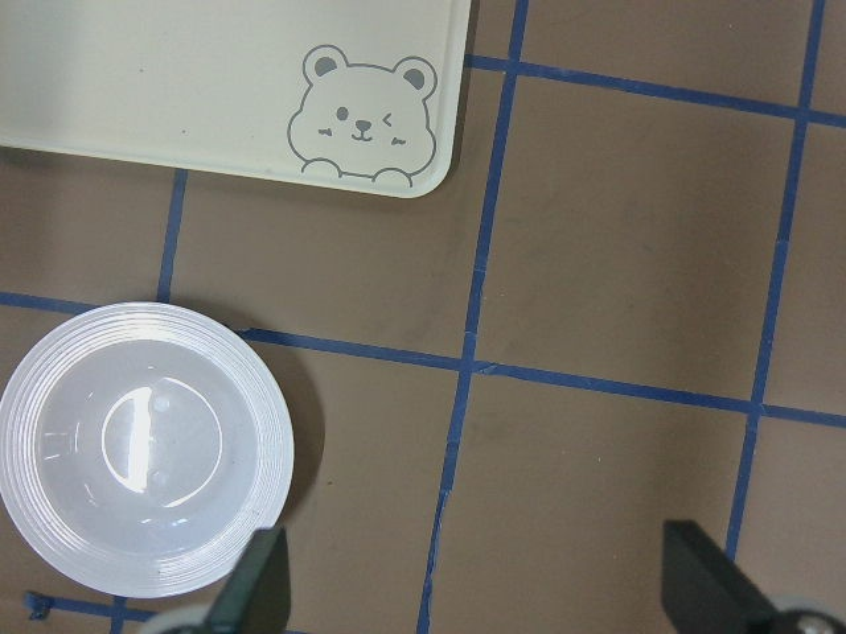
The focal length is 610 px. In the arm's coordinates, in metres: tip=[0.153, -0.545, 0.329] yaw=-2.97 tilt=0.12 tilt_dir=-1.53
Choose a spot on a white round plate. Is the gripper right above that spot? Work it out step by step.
White round plate: pixel (148, 439)
Where the gripper would land: (436, 399)
Offset right in the image ≈ -0.229 m
Offset up in the image ≈ -0.026 m
Image right, in the arm's axes = (cos(yaw), sin(yaw)) = (cos(-2.97), sin(-2.97)) = (-0.985, -0.171)
Image up, in the arm's axes = (-sin(yaw), cos(yaw)) = (0.171, -0.985)
Move = offset right × image right + offset up × image up = -0.229 × (-0.985, -0.171) + (-0.026) × (0.171, -0.985) = (0.221, 0.065) m
Goal = tip + move = (0.153, -0.545) + (0.221, 0.065) = (0.374, -0.480) m
Length of the move = √(0.221² + 0.065²) = 0.230 m
Lined up (within 0.02 m)? 0.230 ≥ 0.02, so no
